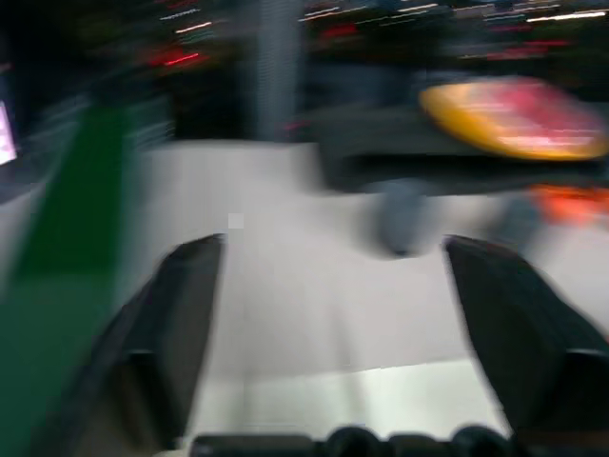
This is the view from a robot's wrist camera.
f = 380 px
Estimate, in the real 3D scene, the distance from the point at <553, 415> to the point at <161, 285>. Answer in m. I get 0.074 m.
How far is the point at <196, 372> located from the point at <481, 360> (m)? My estimate is 0.060 m.
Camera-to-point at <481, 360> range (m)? The point at <481, 360> sits about 0.080 m away.
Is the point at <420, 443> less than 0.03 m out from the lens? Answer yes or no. No.
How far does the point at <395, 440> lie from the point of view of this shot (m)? I'd say 0.063 m.
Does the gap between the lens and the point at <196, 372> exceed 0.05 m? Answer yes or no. Yes.
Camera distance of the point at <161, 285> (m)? 0.070 m or so.
